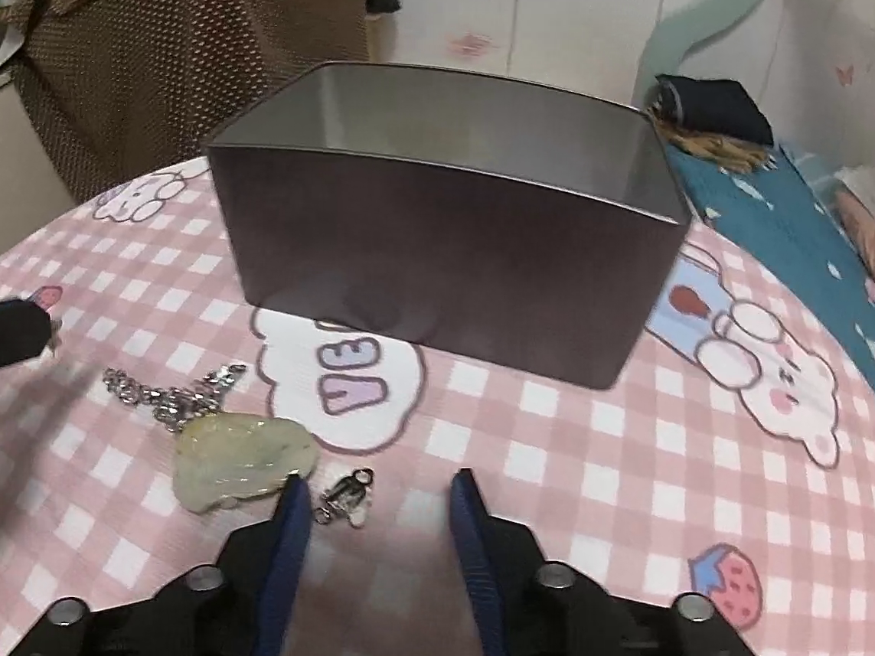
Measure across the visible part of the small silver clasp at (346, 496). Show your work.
Real size ≈ 1.3 cm
Opposite edges: (324, 491), (369, 501)
Apparent size = √((369 - 324)² + (501 - 491)²) = 46 px
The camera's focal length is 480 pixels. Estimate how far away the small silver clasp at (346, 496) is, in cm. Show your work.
Distance from the camera = focal length × real size / apparent size = 480 × 1.3 / 46 = 13.6 cm
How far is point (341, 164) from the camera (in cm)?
11.6
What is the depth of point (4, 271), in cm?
21.1
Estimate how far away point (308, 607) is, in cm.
11.0
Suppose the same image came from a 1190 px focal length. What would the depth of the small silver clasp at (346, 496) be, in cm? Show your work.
Distance from the camera = focal length × real size / apparent size = 1190 × 1.3 / 46 = 33.6 cm
